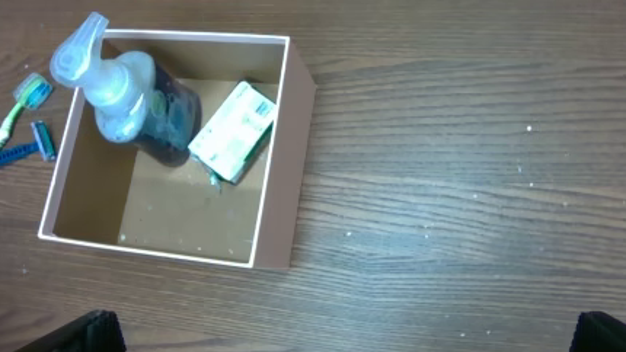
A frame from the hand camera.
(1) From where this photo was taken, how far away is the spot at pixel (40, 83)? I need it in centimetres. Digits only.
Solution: 53.9
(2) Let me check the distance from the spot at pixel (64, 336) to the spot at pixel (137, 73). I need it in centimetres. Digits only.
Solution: 35.3
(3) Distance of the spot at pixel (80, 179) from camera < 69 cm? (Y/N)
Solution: Y.
